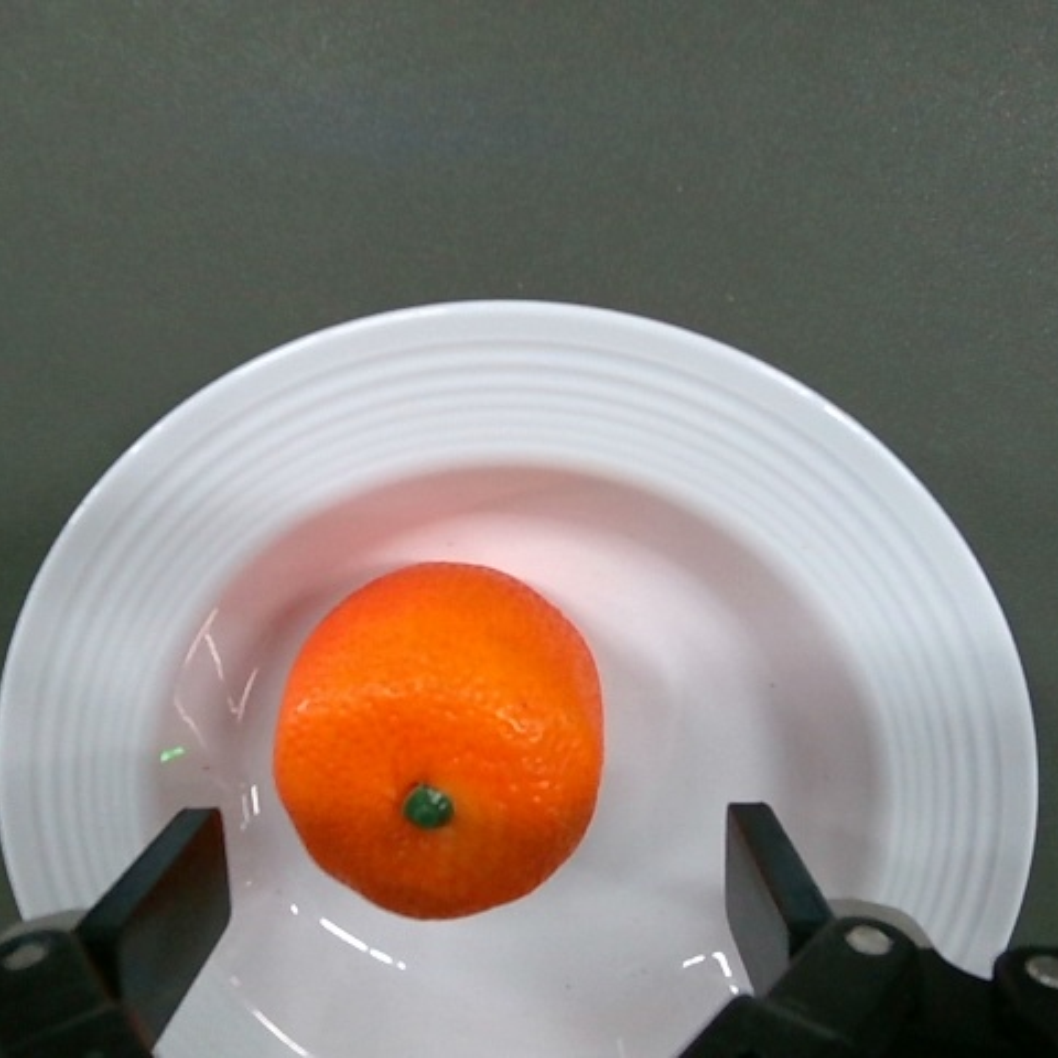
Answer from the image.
Question: Can you tell whether the orange is broader than 3 in? True or false?
Answer: false

Question: Camera-wise, the orange or the plate, which is closer?
Answer: orange

